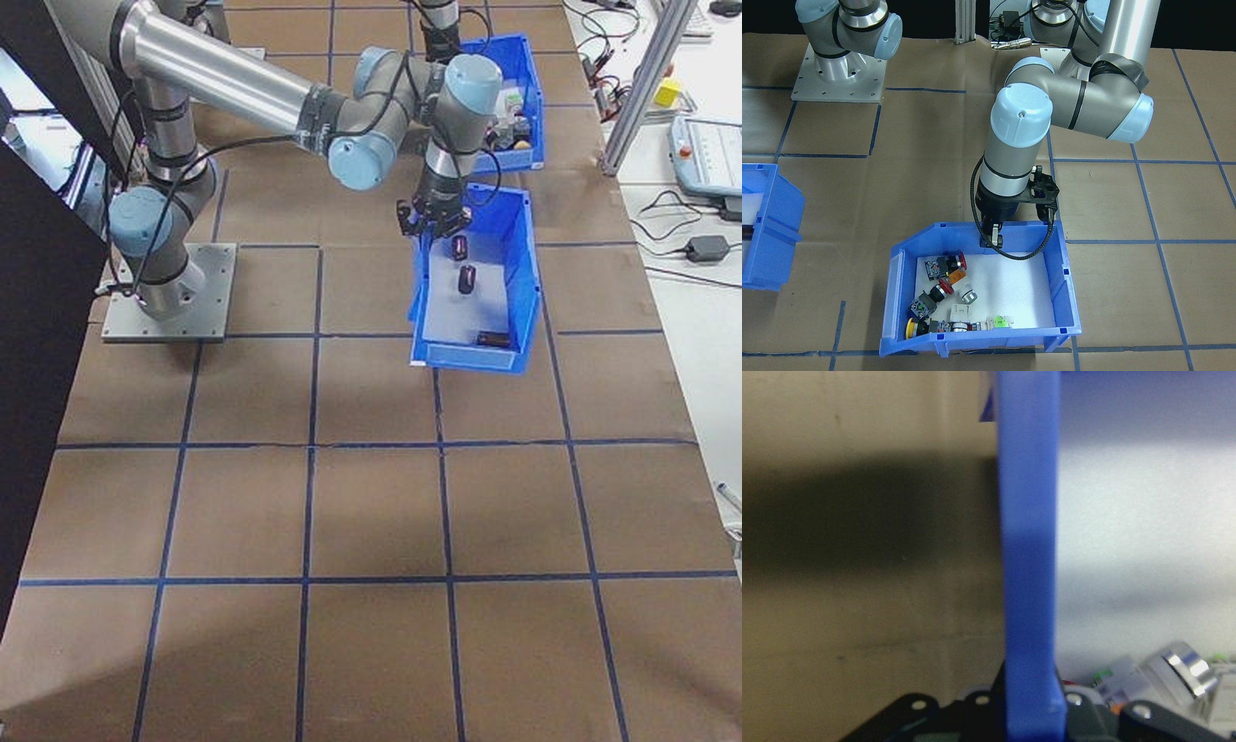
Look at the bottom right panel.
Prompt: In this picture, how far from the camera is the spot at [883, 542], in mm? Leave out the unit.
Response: 277

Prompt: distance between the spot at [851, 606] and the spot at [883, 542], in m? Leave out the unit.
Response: 0.058

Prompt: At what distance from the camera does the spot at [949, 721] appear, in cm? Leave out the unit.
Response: 10.3

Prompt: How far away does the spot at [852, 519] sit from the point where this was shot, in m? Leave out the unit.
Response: 0.269

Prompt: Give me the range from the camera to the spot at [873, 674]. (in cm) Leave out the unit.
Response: 30.2

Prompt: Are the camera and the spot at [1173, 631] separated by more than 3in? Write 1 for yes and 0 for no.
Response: 1

